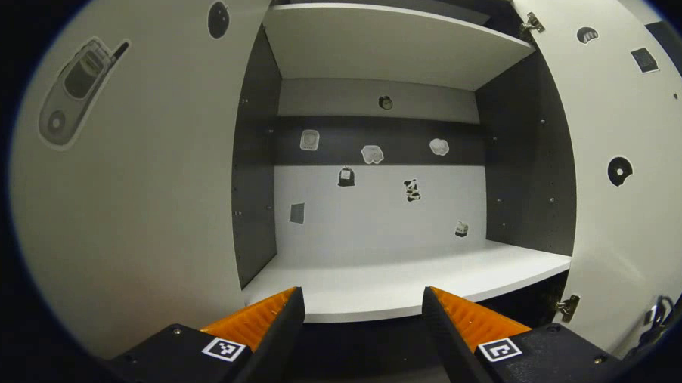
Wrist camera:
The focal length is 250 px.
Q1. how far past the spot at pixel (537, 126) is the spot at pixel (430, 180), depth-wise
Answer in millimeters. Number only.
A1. 188

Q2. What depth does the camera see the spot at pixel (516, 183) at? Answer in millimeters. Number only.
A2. 387

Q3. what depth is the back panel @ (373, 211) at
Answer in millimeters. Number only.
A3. 495

